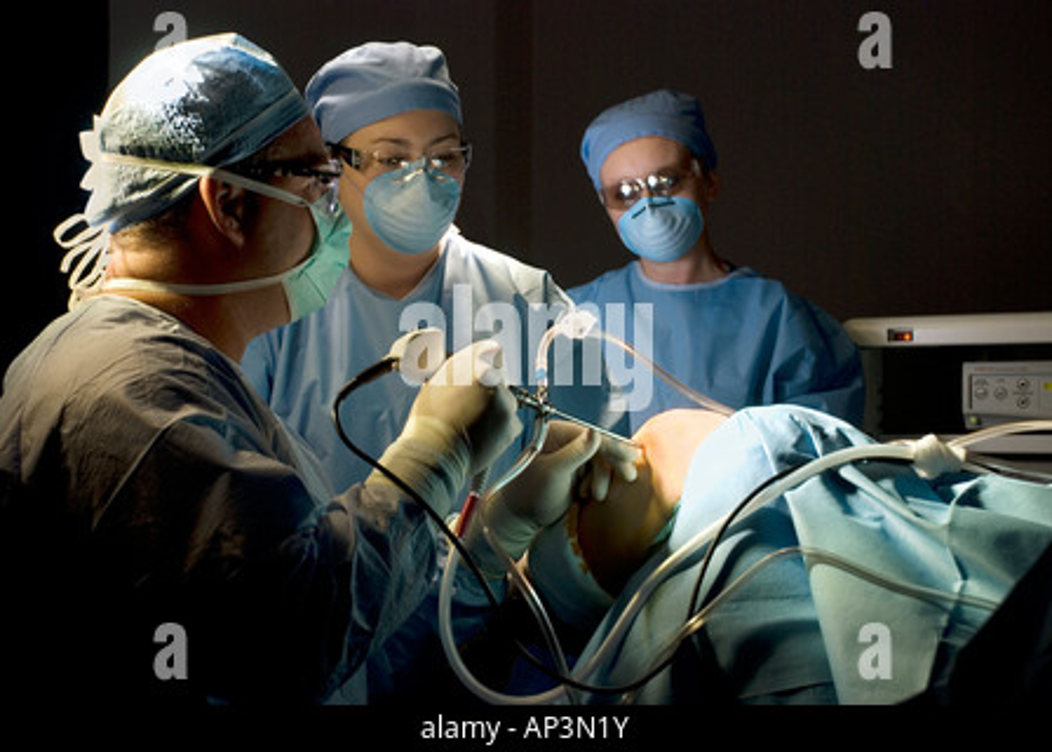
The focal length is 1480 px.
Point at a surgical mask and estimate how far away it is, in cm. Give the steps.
Pixel: (292, 280)
Opposite edges: (104, 283), (346, 245)
Apparent span = √((346 − 104)² + (283 − 245)²) = 245 px
Actual span ≈ 25.3 cm
Depth = focal length × actual span ÷ apparent span = 1480 × 25.3 ÷ 245 = 152.8 cm
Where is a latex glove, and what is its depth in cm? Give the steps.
Pixel: (454, 426)
Opposite edges: (414, 489), (498, 346)
Apparent span = √((498 − 414)² + (489 − 346)²) = 166 px
Actual span ≈ 15.5 cm
Depth = focal length × actual span ÷ apparent span = 1480 × 15.5 ÷ 166 = 138.2 cm
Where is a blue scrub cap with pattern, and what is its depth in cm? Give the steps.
Pixel: (184, 123)
Opposite edges: (85, 210), (273, 59)
Apparent span = √((273 − 85)² + (210 − 59)²) = 241 px
Actual span ≈ 23.4 cm
Depth = focal length × actual span ÷ apparent span = 1480 × 23.4 ÷ 241 = 143.7 cm
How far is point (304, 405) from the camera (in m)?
1.964
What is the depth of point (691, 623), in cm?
131.7
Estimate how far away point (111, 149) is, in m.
1.436
